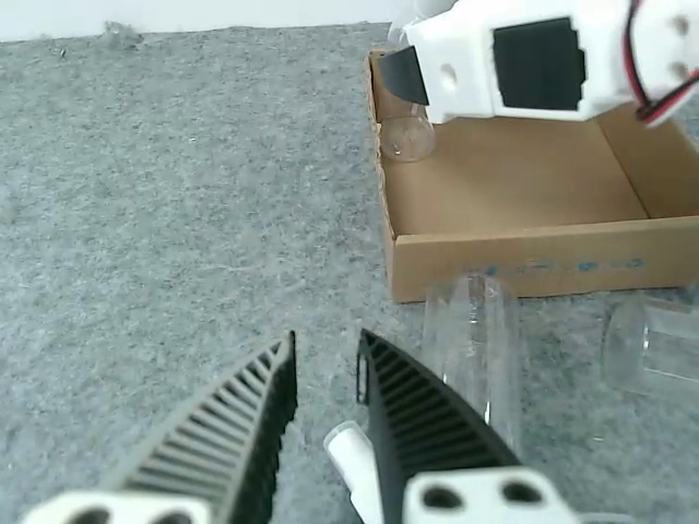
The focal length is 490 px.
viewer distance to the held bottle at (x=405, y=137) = 33.0 cm.
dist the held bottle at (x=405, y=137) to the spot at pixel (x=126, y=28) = 26.1 cm.
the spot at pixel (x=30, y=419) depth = 22.8 cm.
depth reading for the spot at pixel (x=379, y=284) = 26.4 cm.
